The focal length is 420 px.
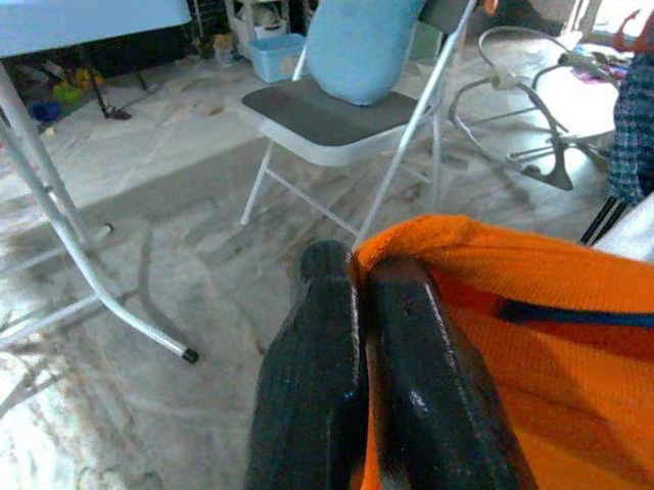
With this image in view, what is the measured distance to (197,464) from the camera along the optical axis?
75.2 cm

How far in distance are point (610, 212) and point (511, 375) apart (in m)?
1.16

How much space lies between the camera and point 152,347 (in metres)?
0.92

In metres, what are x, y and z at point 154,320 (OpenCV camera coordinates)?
(-0.418, 0.182, 0.975)

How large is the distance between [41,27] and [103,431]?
71.3cm

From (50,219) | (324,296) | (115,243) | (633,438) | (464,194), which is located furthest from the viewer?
(464,194)

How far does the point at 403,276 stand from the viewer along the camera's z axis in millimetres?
75

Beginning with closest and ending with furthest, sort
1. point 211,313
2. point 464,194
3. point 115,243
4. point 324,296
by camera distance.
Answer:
point 324,296
point 211,313
point 115,243
point 464,194

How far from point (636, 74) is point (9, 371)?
1.25 metres

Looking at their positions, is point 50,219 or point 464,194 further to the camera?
point 464,194

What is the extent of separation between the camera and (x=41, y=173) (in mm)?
818

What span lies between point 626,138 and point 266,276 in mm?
808

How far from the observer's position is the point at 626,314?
90 mm

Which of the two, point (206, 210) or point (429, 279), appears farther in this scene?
point (206, 210)

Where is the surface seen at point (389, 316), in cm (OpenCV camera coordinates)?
(1.0, 1.2, 6.8)

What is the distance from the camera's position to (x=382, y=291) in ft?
0.24

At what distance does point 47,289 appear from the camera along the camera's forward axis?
3.406ft

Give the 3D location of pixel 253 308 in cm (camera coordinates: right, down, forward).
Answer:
(-18.6, 15.8, 100.2)

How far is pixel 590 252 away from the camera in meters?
0.08

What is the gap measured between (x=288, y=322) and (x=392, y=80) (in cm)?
95.1

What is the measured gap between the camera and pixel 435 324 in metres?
0.07

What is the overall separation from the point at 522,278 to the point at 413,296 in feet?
0.10

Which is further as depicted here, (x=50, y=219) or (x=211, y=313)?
(x=211, y=313)
